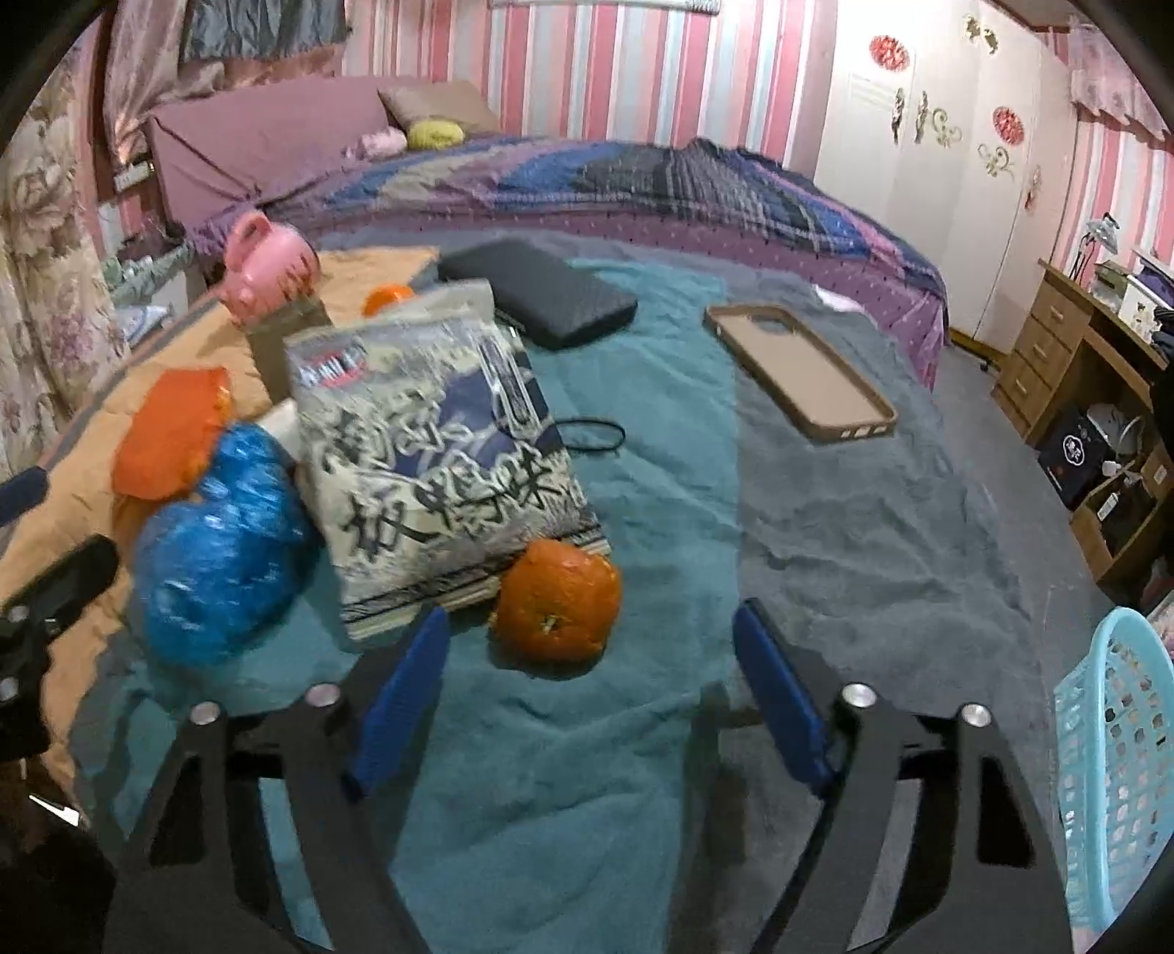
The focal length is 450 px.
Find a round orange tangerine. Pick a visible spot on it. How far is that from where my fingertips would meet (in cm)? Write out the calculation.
Where the fingertips would meet: at (591, 607), depth ≈ 12.9 cm
Round orange tangerine: at (557, 610), depth ≈ 12.7 cm
Forward = object depth − fingertip depth = 12.7 − 12.9 = -0.2 cm
Right of the fingertips ≈ -1.0 cm
Down from the fingertips ≈ 0.1 cm
Distance = √(forward² + right² + down²) = √((-0.2)² + (-1.0)² + 0.1²) = 1.0 cm
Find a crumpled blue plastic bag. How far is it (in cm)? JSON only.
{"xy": [217, 551], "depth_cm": 10.3}
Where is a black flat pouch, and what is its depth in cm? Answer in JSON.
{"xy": [539, 290], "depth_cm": 28.9}
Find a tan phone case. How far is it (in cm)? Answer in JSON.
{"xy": [799, 370], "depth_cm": 25.7}
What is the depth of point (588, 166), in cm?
82.7
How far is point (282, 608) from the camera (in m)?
0.133
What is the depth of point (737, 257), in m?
0.736
